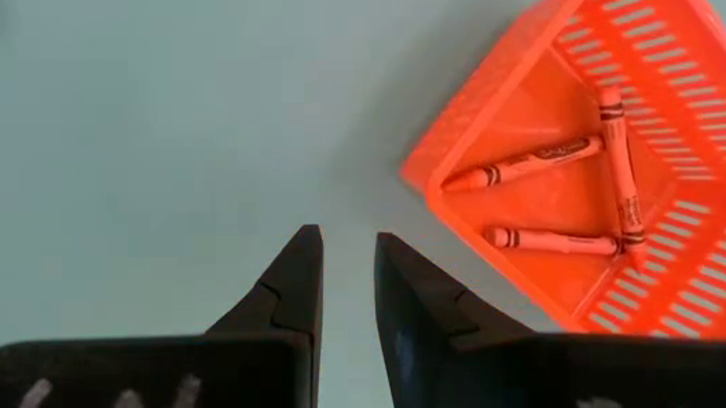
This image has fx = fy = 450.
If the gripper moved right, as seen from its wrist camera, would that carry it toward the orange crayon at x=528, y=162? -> yes
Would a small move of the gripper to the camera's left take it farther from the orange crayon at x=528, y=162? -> yes
